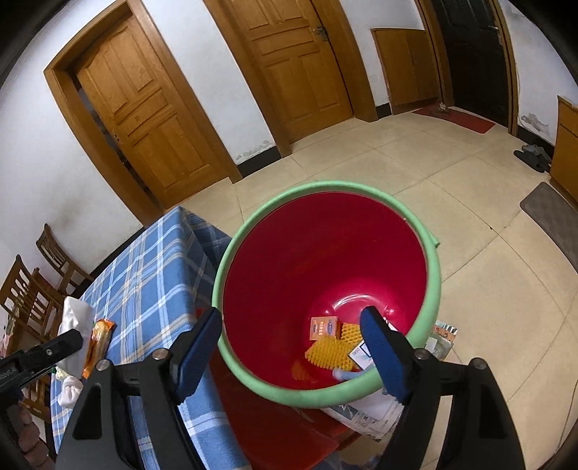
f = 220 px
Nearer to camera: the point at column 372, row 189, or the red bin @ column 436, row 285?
the red bin @ column 436, row 285
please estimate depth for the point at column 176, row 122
approximately 141.9 cm
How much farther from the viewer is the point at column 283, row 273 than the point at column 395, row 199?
approximately 13.9 cm
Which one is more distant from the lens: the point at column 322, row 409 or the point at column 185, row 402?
the point at column 322, row 409
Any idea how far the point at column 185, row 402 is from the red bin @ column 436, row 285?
approximately 21.7 cm
